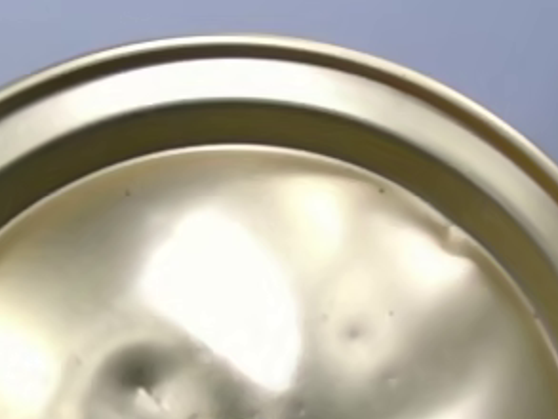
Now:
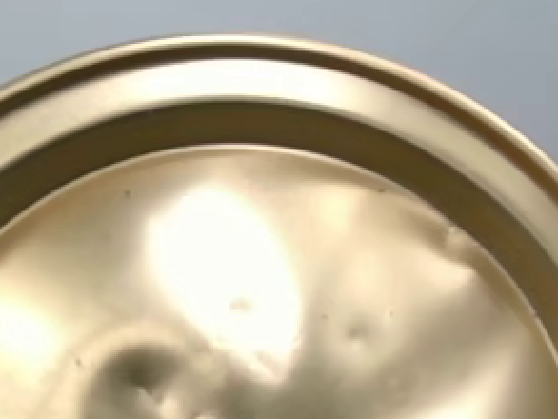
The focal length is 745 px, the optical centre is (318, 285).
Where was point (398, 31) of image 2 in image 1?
out of view
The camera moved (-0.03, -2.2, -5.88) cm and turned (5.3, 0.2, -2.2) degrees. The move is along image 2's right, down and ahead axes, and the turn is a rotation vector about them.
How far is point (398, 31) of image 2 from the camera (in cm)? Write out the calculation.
Match in image 1: out of view, so can't triangulate
Depth by eye: about 42.8 cm
